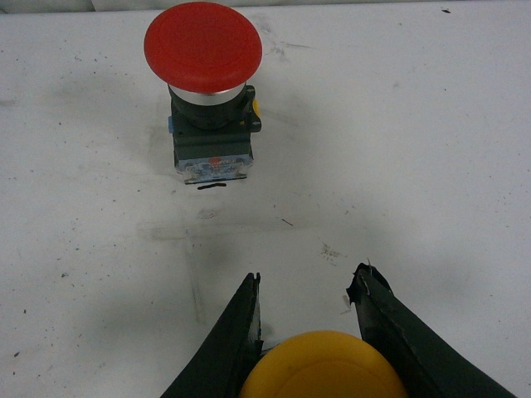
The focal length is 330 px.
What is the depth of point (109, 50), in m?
0.199
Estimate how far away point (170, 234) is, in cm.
15.9
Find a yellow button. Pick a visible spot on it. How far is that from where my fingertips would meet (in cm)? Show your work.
Where the fingertips would meet: at (292, 277), depth ≈ 10.0 cm
Yellow button: at (319, 368), depth ≈ 6.5 cm
Forward = object depth − fingertip depth = 6.5 − 10.0 = -3.5 cm
Right of the fingertips ≈ 0.3 cm
Down from the fingertips ≈ 1.0 cm
Straight-line distance = √(forward² + right² + down²) = √((-3.5)² + 0.3² + 1.0²) = 3.7 cm
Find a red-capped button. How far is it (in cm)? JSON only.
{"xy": [203, 46], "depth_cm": 10.9}
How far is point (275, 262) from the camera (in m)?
0.159
